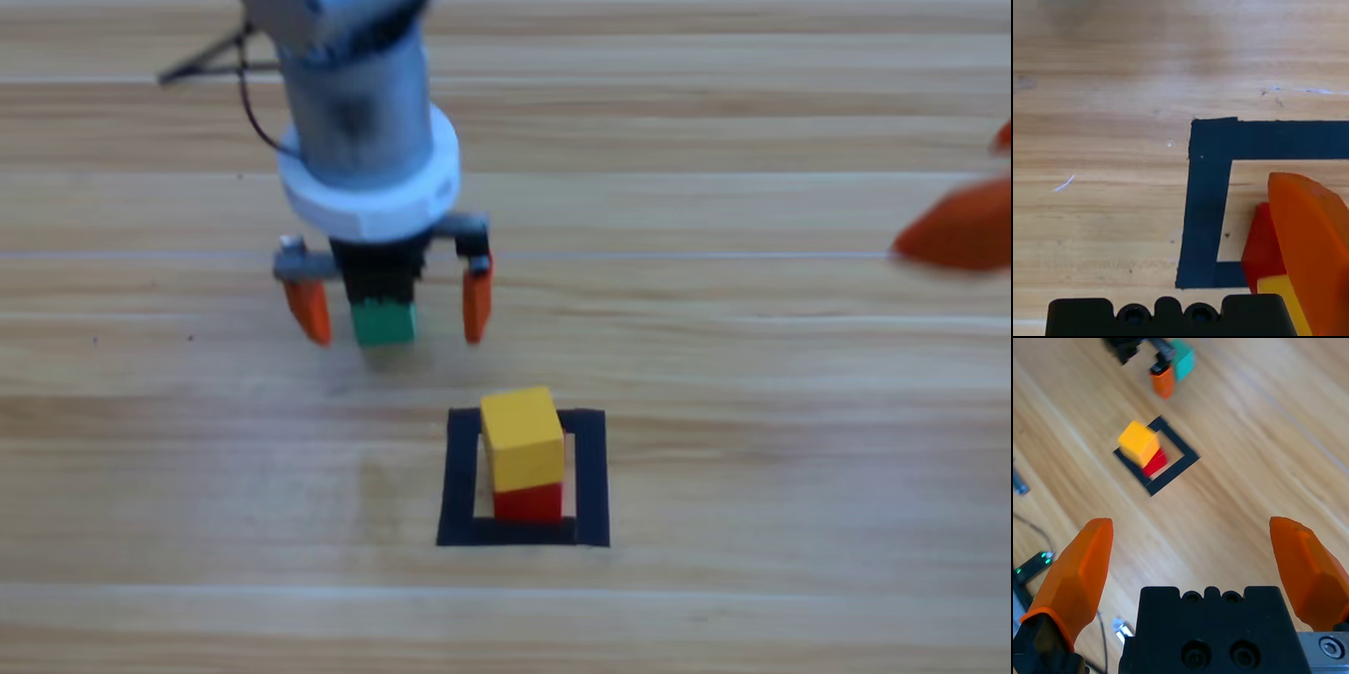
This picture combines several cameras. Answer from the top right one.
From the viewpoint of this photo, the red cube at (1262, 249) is 22 cm away.
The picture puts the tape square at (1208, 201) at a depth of 23 cm.
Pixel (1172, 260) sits 24 cm from the camera.
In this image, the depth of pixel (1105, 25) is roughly 18 cm.
